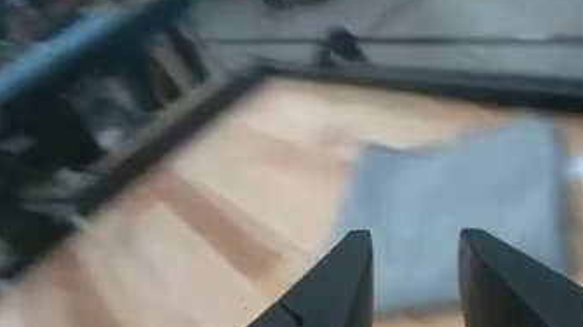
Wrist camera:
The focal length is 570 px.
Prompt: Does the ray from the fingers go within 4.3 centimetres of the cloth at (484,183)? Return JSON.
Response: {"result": false}

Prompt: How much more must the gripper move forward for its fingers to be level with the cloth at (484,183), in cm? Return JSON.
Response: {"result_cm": 22.5}

